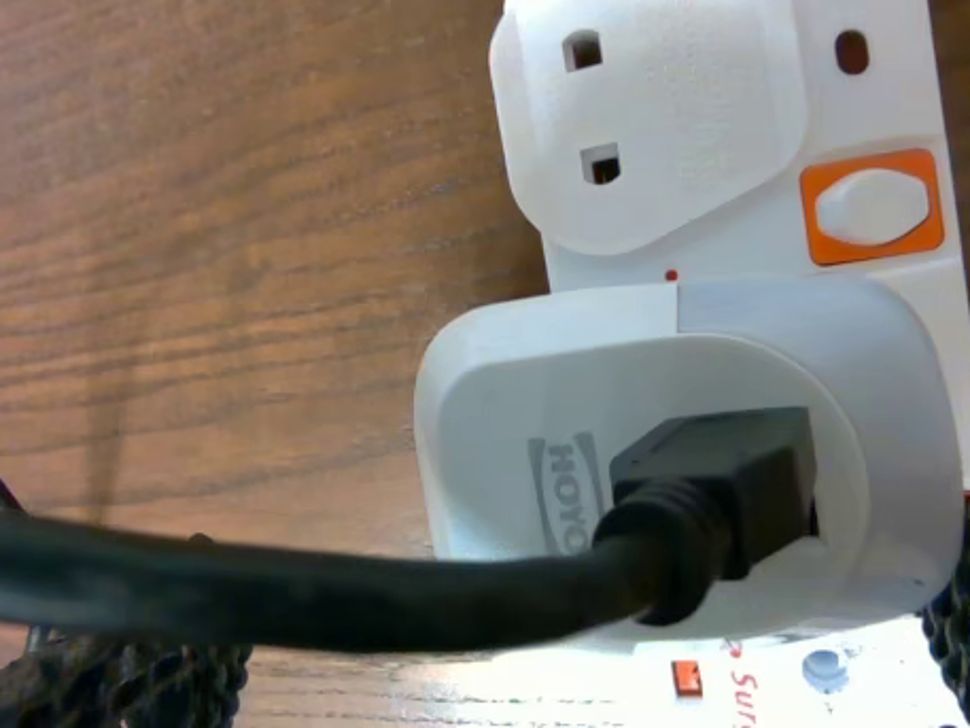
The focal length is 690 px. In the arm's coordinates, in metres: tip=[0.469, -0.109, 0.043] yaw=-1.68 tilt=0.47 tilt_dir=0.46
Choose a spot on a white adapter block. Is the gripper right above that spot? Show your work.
White adapter block: pixel (563, 370)
Spot straight below the gripper: (620, 497)
Offset right in the image ≈ 0.003 m
Offset up in the image ≈ 0.031 m
Image right, in the arm's axes = (cos(yaw), sin(yaw)) = (cos(-1.68), sin(-1.68)) = (-0.109, -0.994)
Image up, in the arm's axes = (-sin(yaw), cos(yaw)) = (0.994, -0.109)
Move = offset right × image right + offset up × image up = 0.003 × (-0.109, -0.994) + 0.031 × (0.994, -0.109) = (0.030, -0.006) m
Target = tip + move = (0.469, -0.109) + (0.030, -0.006) = (0.499, -0.115) m
Distance to move = √(0.030² + (-0.006)²) = 0.031 m
Lined up (within 0.02 m)? 0.031 ≥ 0.02, so no
